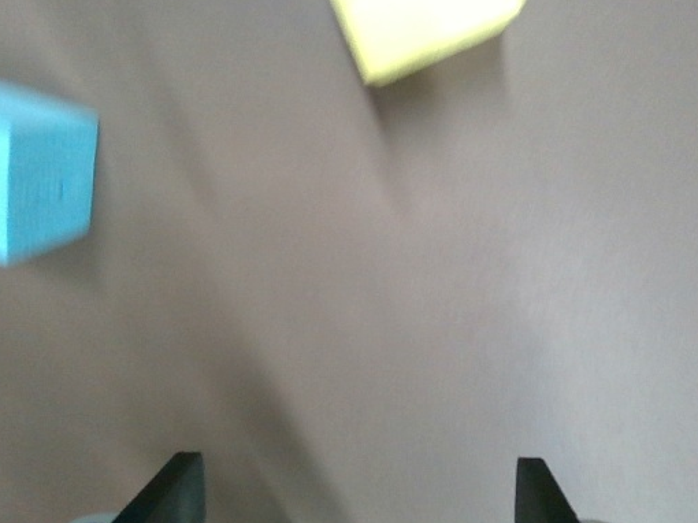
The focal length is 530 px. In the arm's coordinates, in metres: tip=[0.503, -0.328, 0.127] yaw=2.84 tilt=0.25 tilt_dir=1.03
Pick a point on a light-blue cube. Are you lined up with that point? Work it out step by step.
Light-blue cube: at (19, 166)
Going straight down, the gripper lands at: (389, 317)
Offset right in the image ≈ -0.149 m
Offset up in the image ≈ 0.091 m
Image right, in the arm's axes = (cos(yaw), sin(yaw)) = (cos(2.84), sin(2.84)) = (-0.955, 0.297)
Image up, in the arm's axes = (-sin(yaw), cos(yaw)) = (-0.297, -0.955)
Move = offset right · image right + offset up · image up = -0.149 · (-0.955, 0.297) + 0.091 · (-0.297, -0.955) = (0.115, -0.131) m
New position = tip + move = (0.503, -0.328) + (0.115, -0.131) = (0.618, -0.459) m
Distance to move = √(0.115² + (-0.131)²) = 0.174 m
Lined up (within 0.02 m)? 0.174 ≥ 0.02, so no
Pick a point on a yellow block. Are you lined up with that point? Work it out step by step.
Yellow block: at (418, 6)
Going straight down, the gripper lands at: (389, 317)
Offset right in the image ≈ 0.018 m
Offset up in the image ≈ 0.144 m
Image right, in the arm's axes = (cos(yaw), sin(yaw)) = (cos(2.84), sin(2.84)) = (-0.955, 0.297)
Image up, in the arm's axes = (-sin(yaw), cos(yaw)) = (-0.297, -0.955)
Move = offset right · image right + offset up · image up = 0.018 · (-0.955, 0.297) + 0.144 · (-0.297, -0.955) = (-0.060, -0.132) m
New position = tip + move = (0.503, -0.328) + (-0.060, -0.132) = (0.443, -0.460) m
Distance to move = √((-0.060)² + (-0.132)²) = 0.145 m
Lined up (within 0.02 m)? 0.145 ≥ 0.02, so no
